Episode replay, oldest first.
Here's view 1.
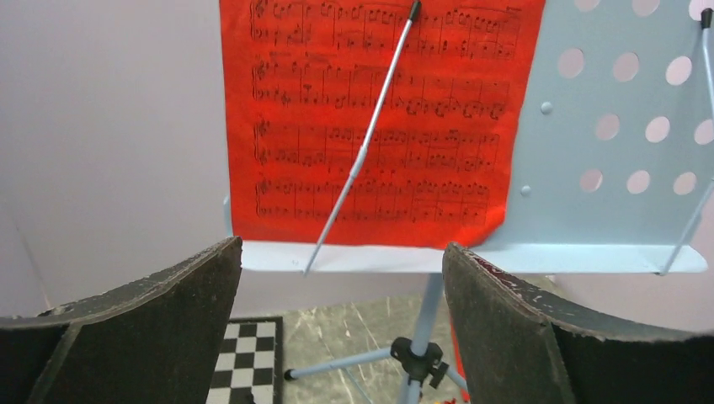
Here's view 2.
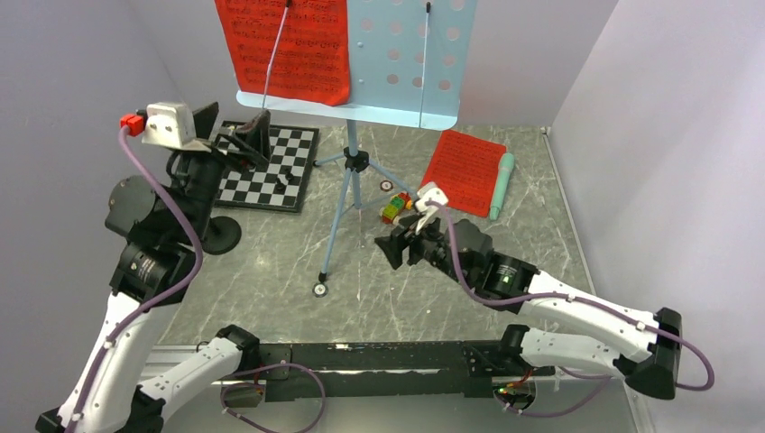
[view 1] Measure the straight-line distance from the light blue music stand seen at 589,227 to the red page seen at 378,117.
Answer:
about 20.7 cm
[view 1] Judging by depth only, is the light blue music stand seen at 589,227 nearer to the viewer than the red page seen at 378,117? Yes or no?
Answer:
no
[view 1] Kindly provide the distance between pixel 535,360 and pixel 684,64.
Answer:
about 31.4 cm
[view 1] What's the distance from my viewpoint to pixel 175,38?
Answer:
about 51.9 cm
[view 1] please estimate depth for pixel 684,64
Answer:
about 26.6 cm
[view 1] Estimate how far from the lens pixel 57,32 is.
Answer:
about 47.9 cm
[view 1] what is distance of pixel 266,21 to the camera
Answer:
about 23.2 cm
